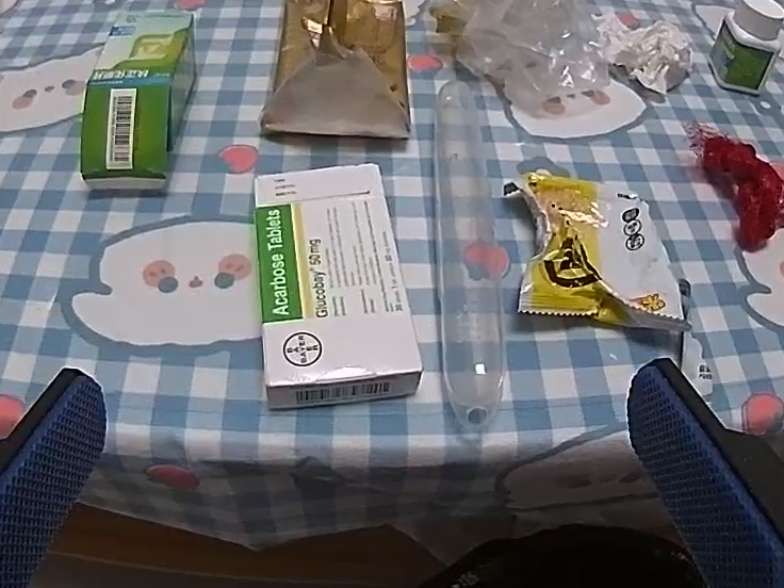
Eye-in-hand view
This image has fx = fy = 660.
<question>In the camera image, which way should you not move to go from the yellow snack wrapper toward the small pill bottle near [750, 42], left or right?
a) left b) right</question>
<answer>a)</answer>
<question>To stop the small pill bottle near [750, 42] from being pushed sideways into the yellow snack wrapper, which side of the small pill bottle near [750, 42] should a stopper go on, left or right, as the camera sees it?
a) right b) left</question>
<answer>b)</answer>
